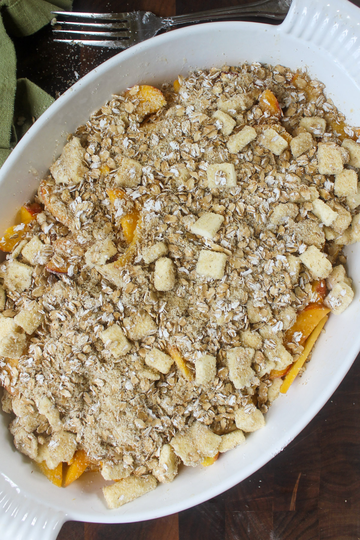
[request] Please compute the straight-line distance between the butter cube at <128, 490> and the peach slice at <306, 322>.
[reply] 15.1 cm
[request] What distance separates the fork tine at <95, 15> from the camera?
[reply] 34.0 cm
[request] How much is the width of the fork tine at <95, 15>?
[reply] 0.4 cm
[request] Can you estimate how long the butter cube at <128, 490> is?
[reply] 3.2 cm
[request] Estimate the peach slice at <306, 322>'s real width, not how big it looks in the image.
[reply] 1.4 cm
